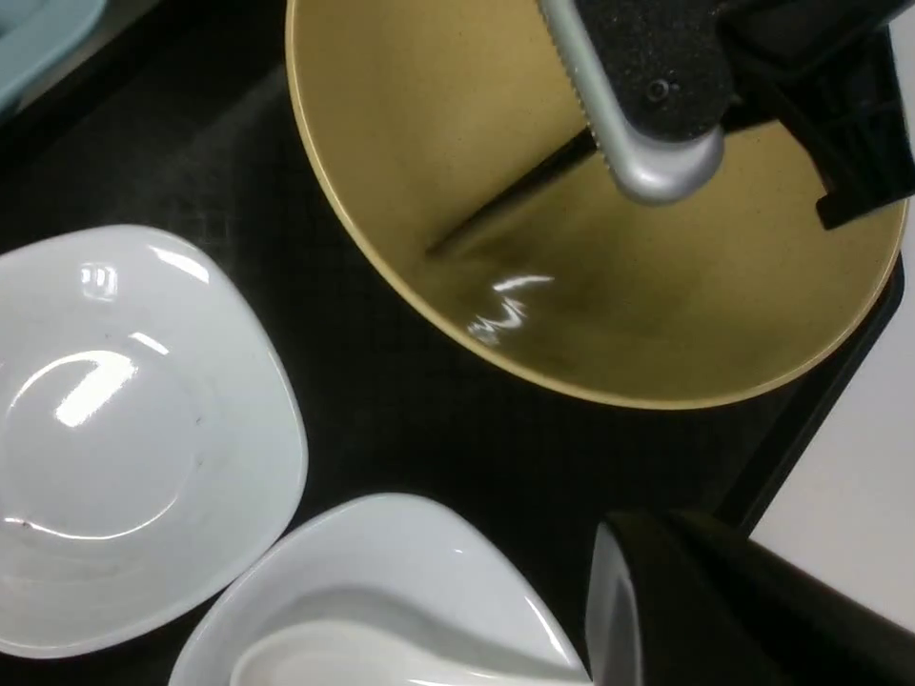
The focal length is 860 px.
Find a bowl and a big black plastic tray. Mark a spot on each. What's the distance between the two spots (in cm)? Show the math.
Bowl: at (665, 308), depth ≈ 31.8 cm
Big black plastic tray: at (157, 144), depth ≈ 32.9 cm
Difference across the image ≈ 20.0 cm
Depth difference = 32.9 - 31.8 = 1.1 cm
Distance = sqrt(difference across the image^2 + depth difference^2) = sqrt(20.0^2 + 1.1^2) = 20.0 cm
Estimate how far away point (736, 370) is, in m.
0.275
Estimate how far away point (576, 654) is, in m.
0.293
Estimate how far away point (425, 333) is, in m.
0.334
